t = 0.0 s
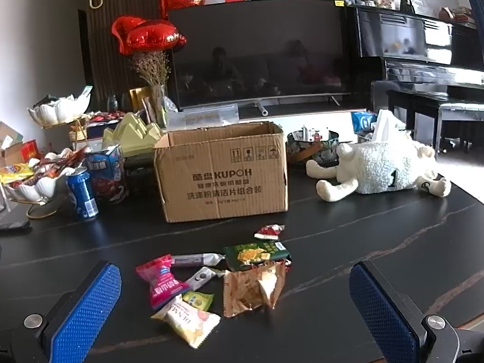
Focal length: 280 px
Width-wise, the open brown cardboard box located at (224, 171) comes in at 23.2 cm.
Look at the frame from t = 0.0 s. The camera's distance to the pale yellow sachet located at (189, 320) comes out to 28.8 cm.
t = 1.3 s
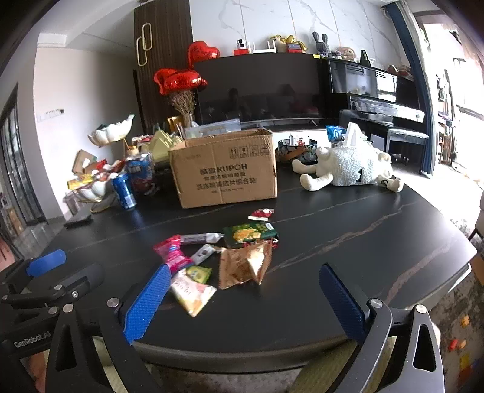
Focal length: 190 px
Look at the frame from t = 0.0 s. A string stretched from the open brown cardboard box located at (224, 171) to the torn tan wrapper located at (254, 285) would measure 22.5 cm.
